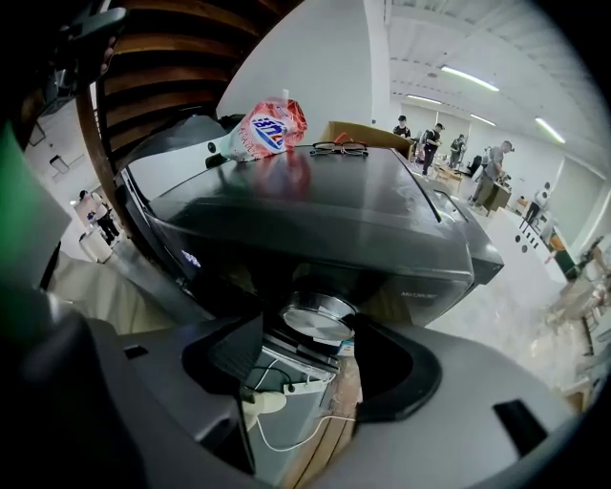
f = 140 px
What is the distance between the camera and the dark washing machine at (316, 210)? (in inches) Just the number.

4.4

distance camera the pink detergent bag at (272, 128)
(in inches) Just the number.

14.1

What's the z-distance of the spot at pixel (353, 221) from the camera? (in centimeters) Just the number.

11.2

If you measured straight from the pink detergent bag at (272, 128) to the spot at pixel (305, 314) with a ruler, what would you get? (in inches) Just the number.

19.1

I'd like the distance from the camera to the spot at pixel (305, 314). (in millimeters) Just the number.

103

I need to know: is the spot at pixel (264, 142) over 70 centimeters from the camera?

No.

